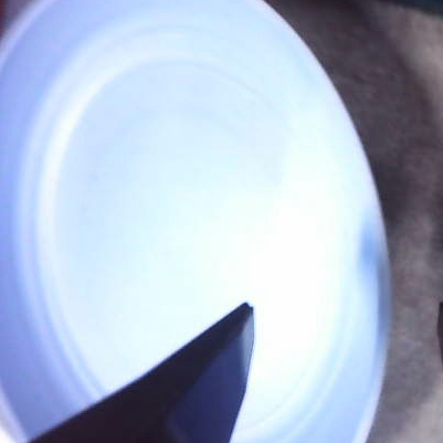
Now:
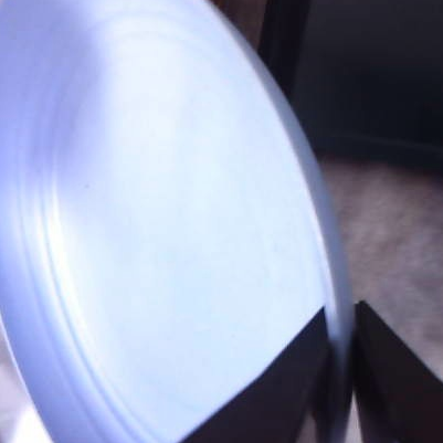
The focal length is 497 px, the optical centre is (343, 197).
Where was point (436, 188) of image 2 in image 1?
[353, 15]
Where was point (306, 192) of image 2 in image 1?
moved
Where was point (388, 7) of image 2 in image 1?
out of view
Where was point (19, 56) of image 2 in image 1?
out of view
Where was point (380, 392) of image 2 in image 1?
on the gripper
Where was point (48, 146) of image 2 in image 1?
out of view
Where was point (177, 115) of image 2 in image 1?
out of view
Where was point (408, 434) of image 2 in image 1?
on the gripper
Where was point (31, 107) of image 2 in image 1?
out of view
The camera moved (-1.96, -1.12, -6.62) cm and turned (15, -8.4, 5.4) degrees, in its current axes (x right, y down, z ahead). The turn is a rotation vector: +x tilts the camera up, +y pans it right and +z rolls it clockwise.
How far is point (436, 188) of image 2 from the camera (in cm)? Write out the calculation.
Same point in image 1: (353, 15)
Lens distortion: small
Without the rotation = (353, 15) rotated by (-15, 8.4, -5.4) degrees = (414, 148)
Disparity in y = 148 − 188 = -40 px
Pixels from centre = 148 − 197 = -49 px
Depth = (focal length × move down − pixels from centre × move ahead) ÷ disparity = (497 × (-1.12) − (-49) × (-6.62)) ÷ (-40) = (-556.64 − 324.38) ÷ (-40) = -881.02 ÷ (-40) = 22.0 cm
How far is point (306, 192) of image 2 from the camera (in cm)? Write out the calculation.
Same point in image 1: it moved, so can't triangulate
Estimated depth ≈ 9.2 cm
